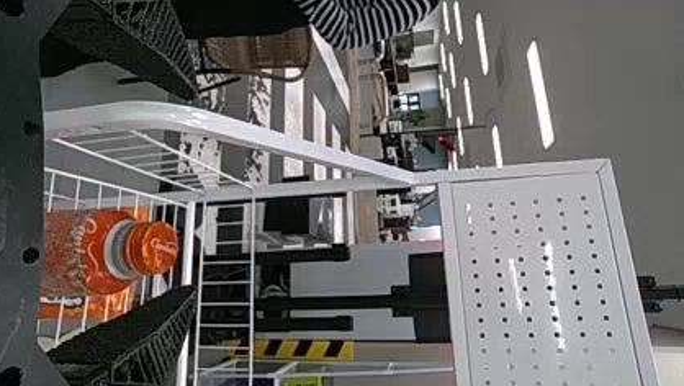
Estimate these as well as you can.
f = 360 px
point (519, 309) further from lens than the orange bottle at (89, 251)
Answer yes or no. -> yes
